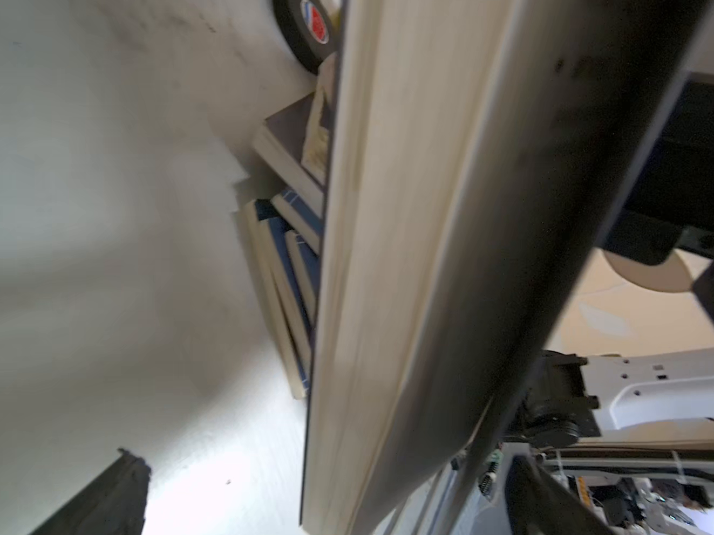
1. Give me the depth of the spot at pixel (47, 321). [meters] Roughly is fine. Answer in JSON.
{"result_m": 0.13}
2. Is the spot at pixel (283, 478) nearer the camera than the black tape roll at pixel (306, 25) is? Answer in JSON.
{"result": true}
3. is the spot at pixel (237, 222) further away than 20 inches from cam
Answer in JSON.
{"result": false}
